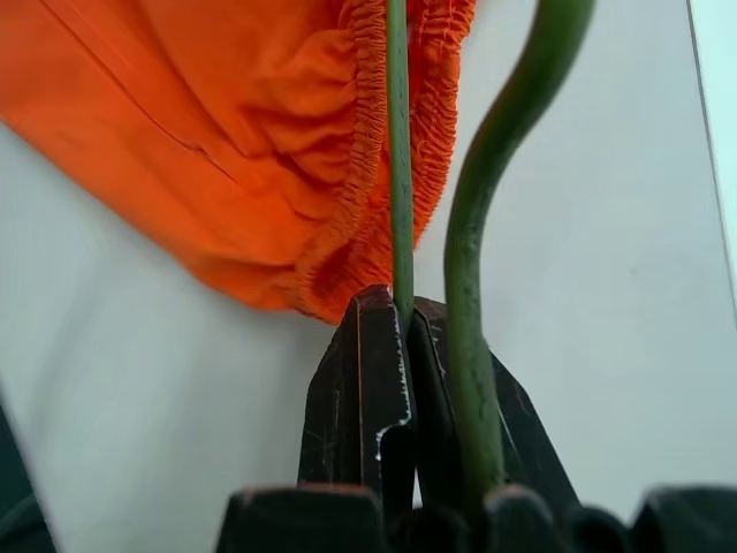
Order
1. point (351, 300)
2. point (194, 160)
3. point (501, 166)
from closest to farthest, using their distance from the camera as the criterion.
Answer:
point (501, 166) < point (351, 300) < point (194, 160)

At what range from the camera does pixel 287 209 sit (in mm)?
154

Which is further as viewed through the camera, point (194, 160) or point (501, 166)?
point (194, 160)

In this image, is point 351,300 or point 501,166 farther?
point 351,300

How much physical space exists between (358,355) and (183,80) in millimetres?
142

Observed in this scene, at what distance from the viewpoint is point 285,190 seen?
0.155 m

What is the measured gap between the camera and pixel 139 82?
0.546ft

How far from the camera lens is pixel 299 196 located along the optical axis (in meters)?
0.153

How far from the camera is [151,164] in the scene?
0.162 m

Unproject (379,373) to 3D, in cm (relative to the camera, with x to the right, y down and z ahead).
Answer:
(0.2, 1.4, 6.3)

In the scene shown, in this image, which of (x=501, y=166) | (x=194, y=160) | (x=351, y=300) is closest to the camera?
(x=501, y=166)

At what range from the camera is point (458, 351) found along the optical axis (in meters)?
0.062

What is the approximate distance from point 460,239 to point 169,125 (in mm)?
138

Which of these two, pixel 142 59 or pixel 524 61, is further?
pixel 142 59

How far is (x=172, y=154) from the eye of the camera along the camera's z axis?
0.159 metres

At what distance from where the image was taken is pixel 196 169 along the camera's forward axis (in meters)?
0.159

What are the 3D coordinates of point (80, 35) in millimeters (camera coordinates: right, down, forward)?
(-105, -90, 168)

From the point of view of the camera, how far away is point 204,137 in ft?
0.523

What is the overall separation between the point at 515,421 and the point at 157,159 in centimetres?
15.0

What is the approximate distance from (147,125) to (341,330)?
129mm

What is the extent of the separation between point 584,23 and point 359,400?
2.19 inches

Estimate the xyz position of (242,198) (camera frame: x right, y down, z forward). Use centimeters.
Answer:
(-4.1, -2.7, 15.7)
